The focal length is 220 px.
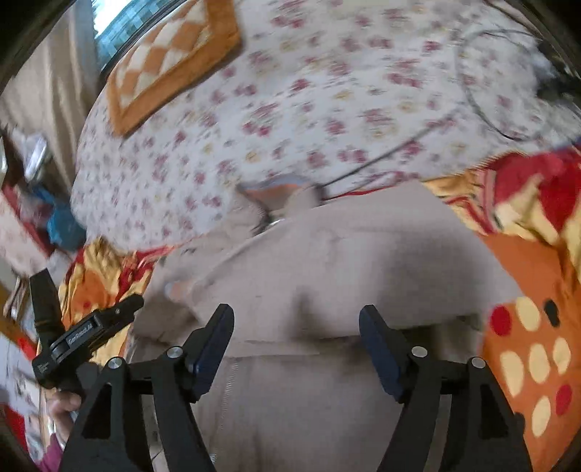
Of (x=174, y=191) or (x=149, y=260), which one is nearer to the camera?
(x=174, y=191)

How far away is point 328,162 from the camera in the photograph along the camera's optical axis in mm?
313

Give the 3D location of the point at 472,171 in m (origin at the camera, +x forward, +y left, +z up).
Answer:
(0.235, -0.259, 0.111)

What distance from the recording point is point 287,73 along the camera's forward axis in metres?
0.296

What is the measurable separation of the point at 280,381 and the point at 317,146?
0.307 meters

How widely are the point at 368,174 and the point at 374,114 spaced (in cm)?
9.4

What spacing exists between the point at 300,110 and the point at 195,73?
218 mm

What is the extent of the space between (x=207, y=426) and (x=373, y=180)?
0.375m

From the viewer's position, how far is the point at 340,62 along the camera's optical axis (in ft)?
0.880

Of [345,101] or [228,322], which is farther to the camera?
[345,101]

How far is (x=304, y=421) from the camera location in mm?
137

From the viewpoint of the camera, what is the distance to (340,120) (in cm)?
29.0

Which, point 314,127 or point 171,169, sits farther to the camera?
point 171,169

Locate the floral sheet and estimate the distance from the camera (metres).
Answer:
[326,108], 0.292 metres

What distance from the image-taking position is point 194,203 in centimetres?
40.2

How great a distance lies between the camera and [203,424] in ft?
0.502

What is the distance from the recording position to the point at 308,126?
1.004 ft

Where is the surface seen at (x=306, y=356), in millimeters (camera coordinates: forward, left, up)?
(182, -11, -96)

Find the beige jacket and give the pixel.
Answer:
(345, 261)
